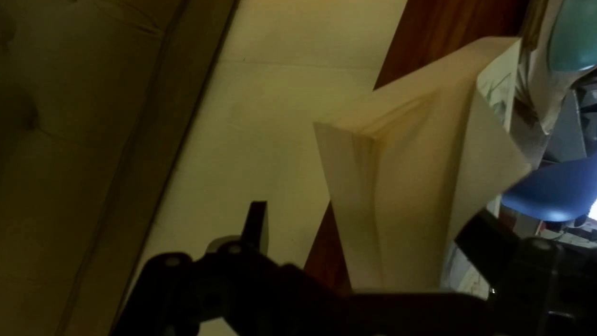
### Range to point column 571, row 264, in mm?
The camera is 113 millimetres from point column 571, row 264.

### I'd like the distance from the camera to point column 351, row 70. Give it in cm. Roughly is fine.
Roughly 32 centimetres.

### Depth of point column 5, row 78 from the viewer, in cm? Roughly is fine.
Approximately 44 centimetres.

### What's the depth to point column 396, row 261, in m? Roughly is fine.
0.15 metres.

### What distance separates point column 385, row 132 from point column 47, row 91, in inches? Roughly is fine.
Best guess: 17 inches.

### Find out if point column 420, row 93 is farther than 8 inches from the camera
no

